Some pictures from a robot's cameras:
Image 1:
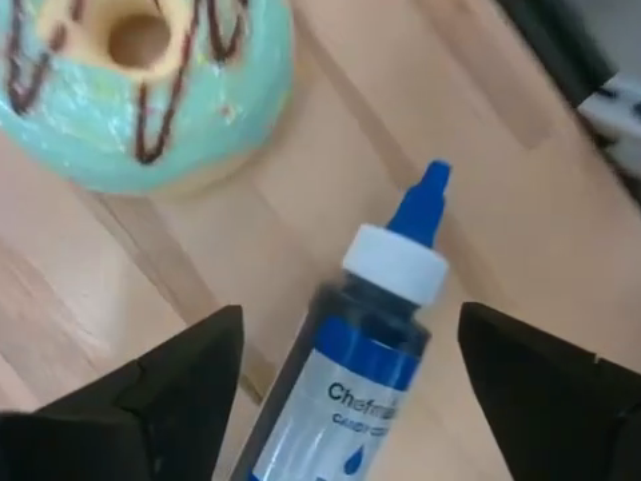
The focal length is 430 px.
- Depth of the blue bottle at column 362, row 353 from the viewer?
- Approximately 96mm.
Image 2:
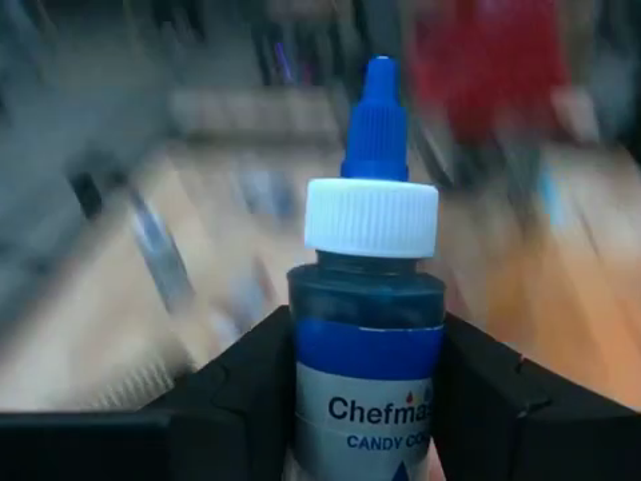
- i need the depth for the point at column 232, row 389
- It's about 63mm away.
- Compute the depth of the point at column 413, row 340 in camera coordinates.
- Approximately 77mm.
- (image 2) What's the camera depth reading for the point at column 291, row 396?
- 88mm from the camera.
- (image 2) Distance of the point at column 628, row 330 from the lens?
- The camera is 426mm from the point at column 628, row 330.
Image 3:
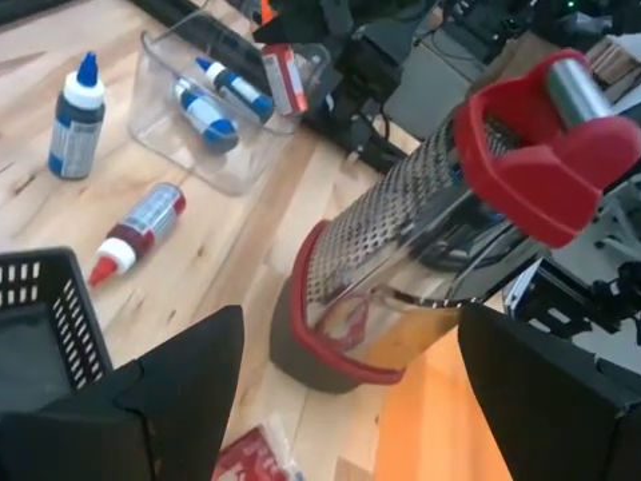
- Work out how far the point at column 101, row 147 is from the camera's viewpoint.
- Maybe 430mm.
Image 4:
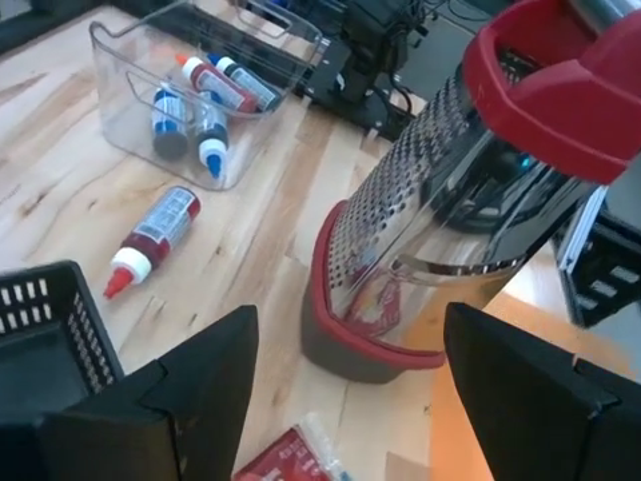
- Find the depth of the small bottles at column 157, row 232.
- Estimated at 350mm.
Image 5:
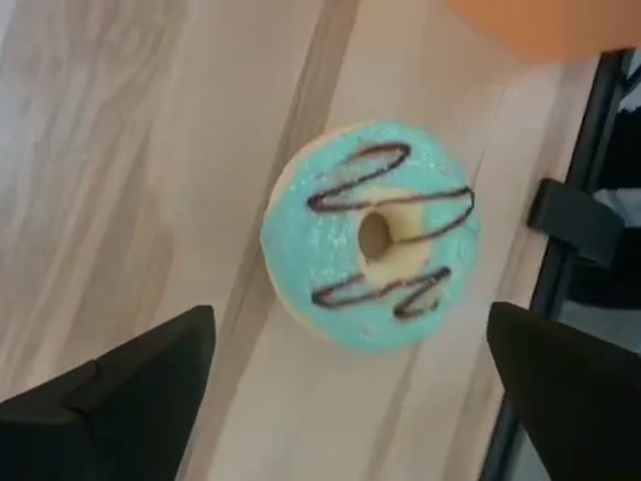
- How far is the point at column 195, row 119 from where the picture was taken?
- Depth: 159mm.
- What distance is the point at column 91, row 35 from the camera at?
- Somewhere near 144mm.
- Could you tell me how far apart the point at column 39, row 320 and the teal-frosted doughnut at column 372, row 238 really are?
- roughly 126mm
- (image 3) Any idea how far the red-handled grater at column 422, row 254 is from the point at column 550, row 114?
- Looks like 116mm.
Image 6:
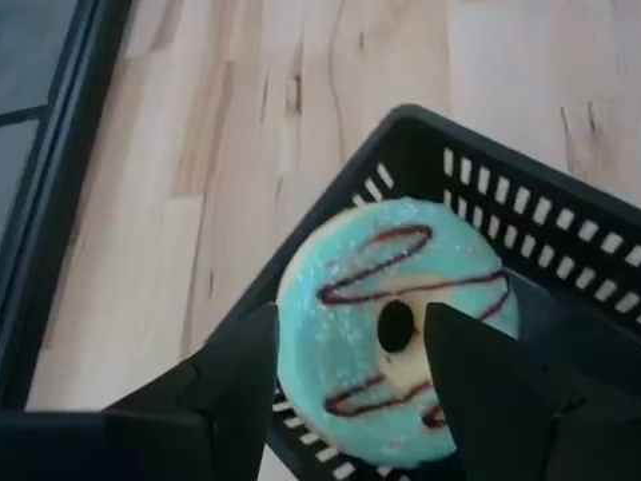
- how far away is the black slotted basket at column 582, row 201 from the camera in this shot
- Around 120mm.
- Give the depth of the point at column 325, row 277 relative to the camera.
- The point at column 325, row 277 sits about 125mm away.
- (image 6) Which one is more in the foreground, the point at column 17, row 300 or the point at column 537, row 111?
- The point at column 537, row 111.
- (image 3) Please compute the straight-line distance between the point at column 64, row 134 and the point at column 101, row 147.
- Just about 79mm.
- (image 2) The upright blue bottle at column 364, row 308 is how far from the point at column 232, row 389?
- roughly 26mm
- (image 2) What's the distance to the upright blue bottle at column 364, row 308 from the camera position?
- Somewhere near 75mm.
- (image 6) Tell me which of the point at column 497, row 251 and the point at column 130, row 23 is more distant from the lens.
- It's the point at column 130, row 23.
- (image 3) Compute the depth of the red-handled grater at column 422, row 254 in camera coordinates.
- It's roughly 282mm from the lens.
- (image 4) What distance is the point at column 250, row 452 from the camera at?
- The camera is 302mm from the point at column 250, row 452.
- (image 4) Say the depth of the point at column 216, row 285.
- The point at column 216, row 285 sits about 379mm away.
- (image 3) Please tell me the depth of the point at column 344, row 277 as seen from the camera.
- The camera is 324mm from the point at column 344, row 277.
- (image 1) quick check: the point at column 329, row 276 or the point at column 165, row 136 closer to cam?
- Looks like the point at column 165, row 136.
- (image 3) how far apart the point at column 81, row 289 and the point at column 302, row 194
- Around 325mm, point to point.
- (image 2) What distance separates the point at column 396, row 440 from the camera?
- It's 77mm away.
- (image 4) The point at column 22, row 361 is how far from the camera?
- Roughly 280mm from the viewpoint.
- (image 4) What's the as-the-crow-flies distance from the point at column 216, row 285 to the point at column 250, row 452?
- About 141mm.
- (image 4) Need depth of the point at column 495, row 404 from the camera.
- About 82mm.
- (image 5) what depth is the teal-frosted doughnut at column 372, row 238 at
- Close to 183mm.
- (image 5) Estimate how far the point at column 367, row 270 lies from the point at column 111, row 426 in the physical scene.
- Close to 116mm.
